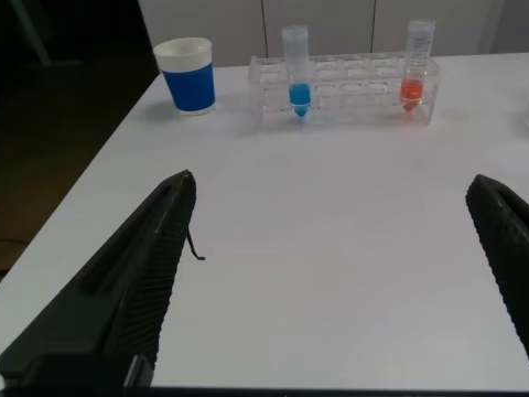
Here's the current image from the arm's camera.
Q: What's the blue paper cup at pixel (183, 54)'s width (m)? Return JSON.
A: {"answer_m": 0.063}
